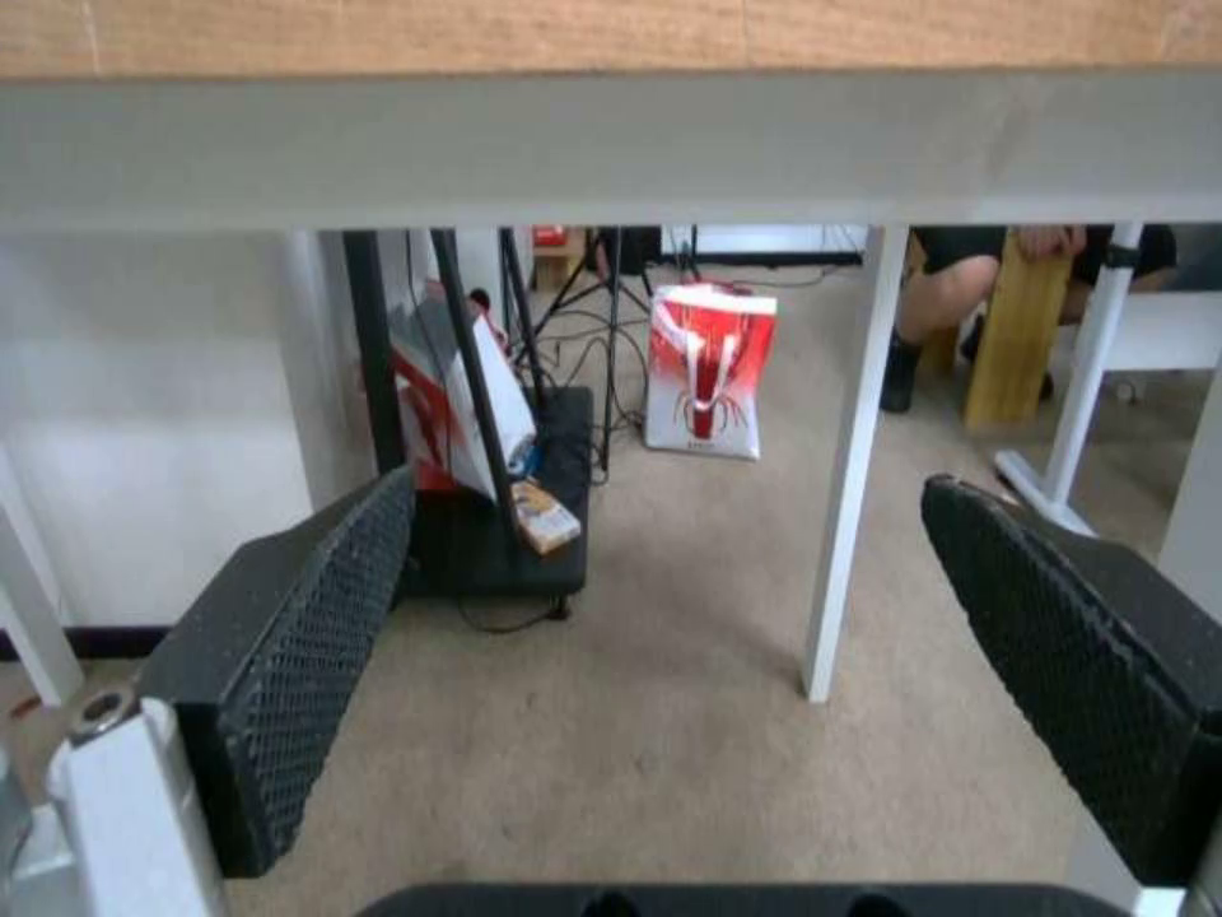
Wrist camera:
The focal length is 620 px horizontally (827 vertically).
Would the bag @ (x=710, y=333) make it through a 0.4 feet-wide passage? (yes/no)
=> no
